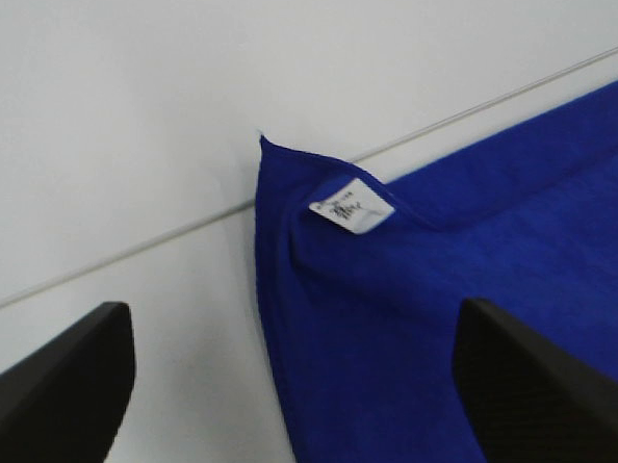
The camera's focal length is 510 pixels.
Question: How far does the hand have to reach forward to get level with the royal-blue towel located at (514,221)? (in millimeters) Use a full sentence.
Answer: For the fingertips to be even with the royal-blue towel located at (514,221), the arm must advance 141 millimeters.

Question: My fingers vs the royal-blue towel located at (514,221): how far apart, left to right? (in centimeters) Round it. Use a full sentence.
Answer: I need to move sideways to line up with the royal-blue towel located at (514,221), and the move is 12 centimeters right.

